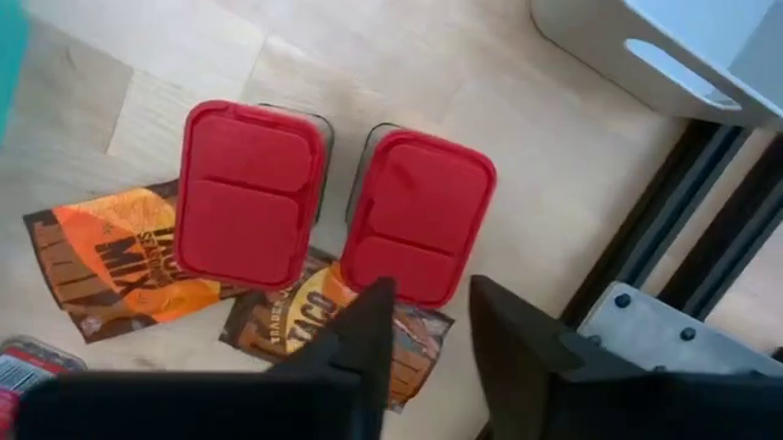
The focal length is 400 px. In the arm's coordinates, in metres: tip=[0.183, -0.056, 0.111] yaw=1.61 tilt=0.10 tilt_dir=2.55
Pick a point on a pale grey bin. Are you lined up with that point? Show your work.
Pale grey bin: pixel (689, 53)
Spot straight below the gripper: (416, 240)
Offset right in the picture ≈ 0.100 m
Offset up in the picture ≈ 0.068 m
Picture right, in the arm's axes = (cos(yaw), sin(yaw)) = (cos(1.61), sin(1.61)) = (-0.039, 0.999)
Picture up, in the arm's axes = (-sin(yaw), cos(yaw)) = (-0.999, -0.039)
Move = offset right × picture right + offset up × picture up = 0.100 × (-0.039, 0.999) + 0.068 × (-0.999, -0.039) = (-0.072, 0.097) m
Target = tip + move = (0.183, -0.056) + (-0.072, 0.097) = (0.111, 0.041) m
Length of the move = √((-0.072)² + 0.097²) = 0.121 m
Lined up (within 0.02 m)? 0.121 ≥ 0.02, so no
